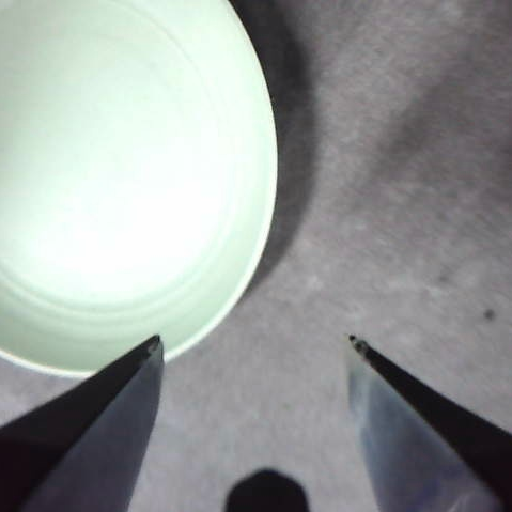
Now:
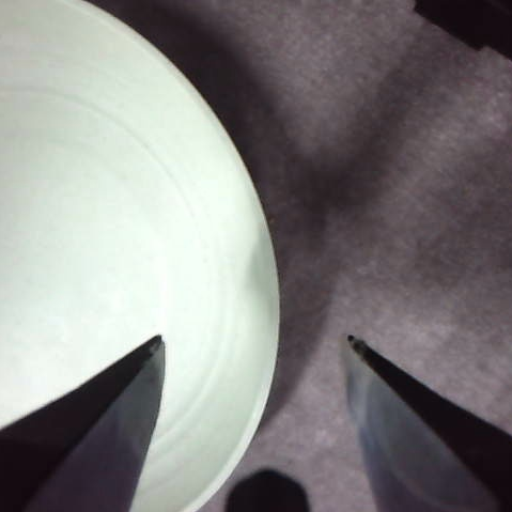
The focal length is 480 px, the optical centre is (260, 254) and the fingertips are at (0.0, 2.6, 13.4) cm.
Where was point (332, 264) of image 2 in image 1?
[322, 134]
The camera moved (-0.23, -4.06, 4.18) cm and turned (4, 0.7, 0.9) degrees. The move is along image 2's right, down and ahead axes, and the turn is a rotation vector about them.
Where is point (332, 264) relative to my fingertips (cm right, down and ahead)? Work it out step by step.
Same point in image 1: (322, 134)
Lens distortion: small
Without the rotation = (322, 134) rotated by (-4, -0.7, -0.9) degrees = (314, 168)
Disparity in y = 168 - 264 = -96 px
Pixels from centre = 168 - 254 = -86 px
Depth = (focal length × move down - pixels from centre × move ahead) / disparity = (480 × (-4.06) - (-86) × 4.18) / (-96) = (-1948.8 - (-359.48)) / (-96) = -1589.32 / (-96) = 16.6 cm
Right of the camera = (x - centre x) × depth / focal length = (332 - 260) × 16.6 / 480 = 2.5 cm
Down from the camera = (y - centre y) × depth / focal length = (264 - 254) × 16.6 / 480 = 0.3 cm
From the fingertips = (right, down, depth) - fingertips = (2.5, 0.3, 16.6) - (0.0, 2.6, 13.4) = (2.5, -2.3, 3.2) cm
Would the fingertips close on that exact spot? no
